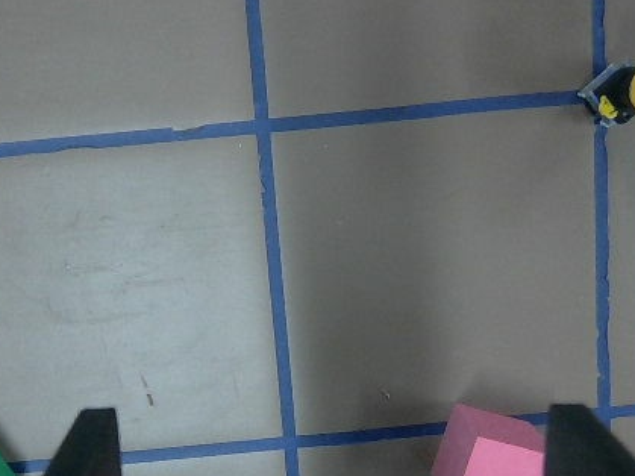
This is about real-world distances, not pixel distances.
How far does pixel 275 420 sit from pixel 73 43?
0.310m

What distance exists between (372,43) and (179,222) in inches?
7.31

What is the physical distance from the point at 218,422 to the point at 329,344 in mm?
103

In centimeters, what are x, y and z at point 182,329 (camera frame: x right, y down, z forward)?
(-10.0, 6.8, 52.0)

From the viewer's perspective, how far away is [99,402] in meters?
0.524

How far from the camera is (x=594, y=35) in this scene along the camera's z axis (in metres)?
0.509

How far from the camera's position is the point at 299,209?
513 millimetres

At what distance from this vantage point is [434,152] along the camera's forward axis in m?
0.513

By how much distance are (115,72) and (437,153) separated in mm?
234

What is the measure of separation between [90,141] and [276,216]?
0.467ft

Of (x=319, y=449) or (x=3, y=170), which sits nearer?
(x=3, y=170)

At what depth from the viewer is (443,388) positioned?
54.0cm

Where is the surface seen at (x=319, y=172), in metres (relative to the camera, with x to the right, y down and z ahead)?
(0.001, -0.047, 0.510)

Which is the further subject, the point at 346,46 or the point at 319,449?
the point at 319,449

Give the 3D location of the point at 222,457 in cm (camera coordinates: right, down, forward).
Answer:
(-7.3, 16.7, 53.6)

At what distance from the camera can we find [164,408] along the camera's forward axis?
52.8 cm

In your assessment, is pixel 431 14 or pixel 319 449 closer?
pixel 431 14

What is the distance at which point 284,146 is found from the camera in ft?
1.658

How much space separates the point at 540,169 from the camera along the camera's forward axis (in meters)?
0.520

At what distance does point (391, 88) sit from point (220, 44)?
0.406ft

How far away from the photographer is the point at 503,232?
52.5cm
